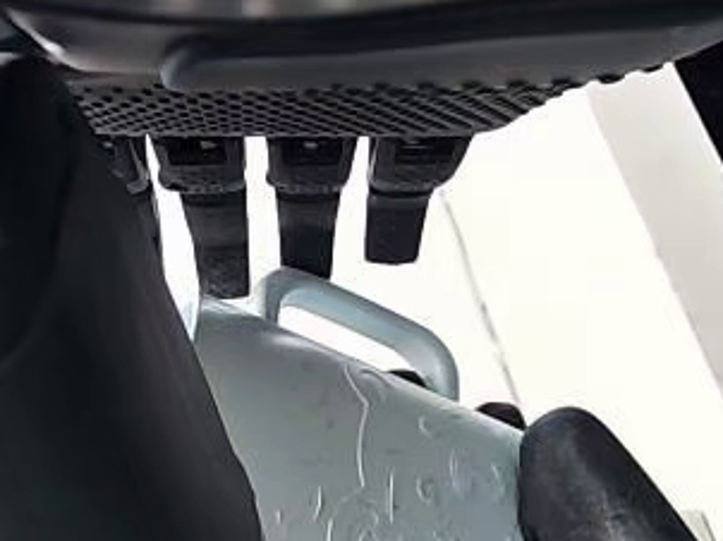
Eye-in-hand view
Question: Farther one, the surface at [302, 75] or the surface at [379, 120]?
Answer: the surface at [379, 120]

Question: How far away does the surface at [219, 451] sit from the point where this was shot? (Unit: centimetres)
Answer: 7.7 cm

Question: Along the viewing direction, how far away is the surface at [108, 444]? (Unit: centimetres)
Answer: 6.0 cm

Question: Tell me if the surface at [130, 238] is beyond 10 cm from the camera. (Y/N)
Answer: N

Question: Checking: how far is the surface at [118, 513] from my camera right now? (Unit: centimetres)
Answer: 6.1 cm

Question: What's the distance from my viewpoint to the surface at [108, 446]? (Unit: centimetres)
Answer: 6.0 cm

